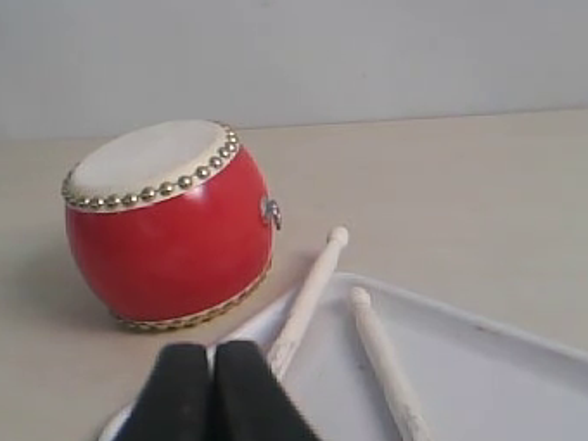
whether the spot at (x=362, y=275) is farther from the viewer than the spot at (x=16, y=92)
No.
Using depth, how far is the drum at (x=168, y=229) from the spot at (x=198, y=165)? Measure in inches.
1.7 inches.
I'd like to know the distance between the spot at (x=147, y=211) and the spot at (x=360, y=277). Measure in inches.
5.6 inches.
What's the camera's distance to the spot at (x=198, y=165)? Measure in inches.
20.5 inches.
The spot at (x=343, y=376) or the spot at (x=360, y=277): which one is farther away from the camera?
The spot at (x=360, y=277).
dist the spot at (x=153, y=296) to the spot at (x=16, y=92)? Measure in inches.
22.2 inches.
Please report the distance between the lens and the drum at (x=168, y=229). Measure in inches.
20.2 inches.
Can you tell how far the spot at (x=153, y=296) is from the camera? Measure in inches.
21.1 inches.
